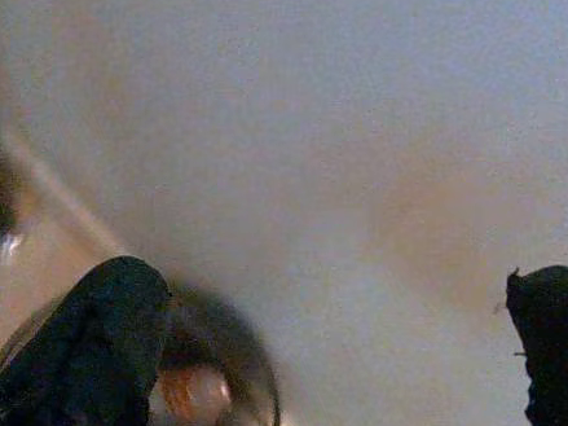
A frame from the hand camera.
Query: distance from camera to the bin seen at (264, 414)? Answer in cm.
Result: 54.3 cm
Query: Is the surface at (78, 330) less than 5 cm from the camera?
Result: nope
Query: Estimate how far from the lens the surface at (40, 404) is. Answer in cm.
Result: 6.1 cm
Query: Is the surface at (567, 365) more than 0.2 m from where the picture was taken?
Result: nope
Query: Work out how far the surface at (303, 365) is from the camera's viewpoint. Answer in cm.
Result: 49.1 cm
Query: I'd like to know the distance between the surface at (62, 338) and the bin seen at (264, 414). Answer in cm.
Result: 51.2 cm
